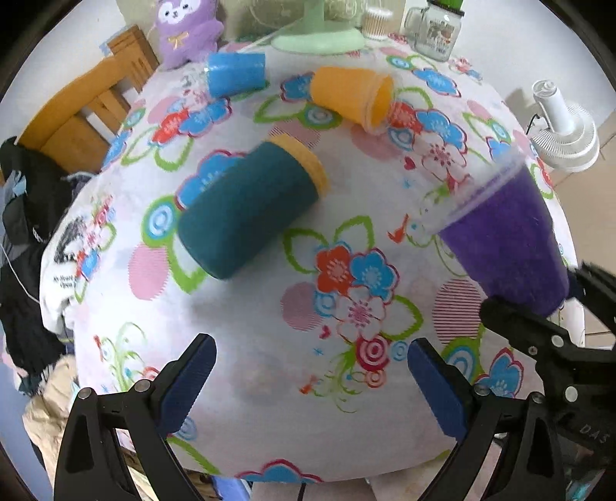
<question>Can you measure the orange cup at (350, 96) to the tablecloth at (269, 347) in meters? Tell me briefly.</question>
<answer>The distance is about 0.230 meters.</answer>
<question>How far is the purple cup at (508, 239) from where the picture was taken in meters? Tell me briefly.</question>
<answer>About 0.072 meters from the camera.</answer>
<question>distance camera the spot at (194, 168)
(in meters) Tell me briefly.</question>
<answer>Approximately 0.215 meters.</answer>
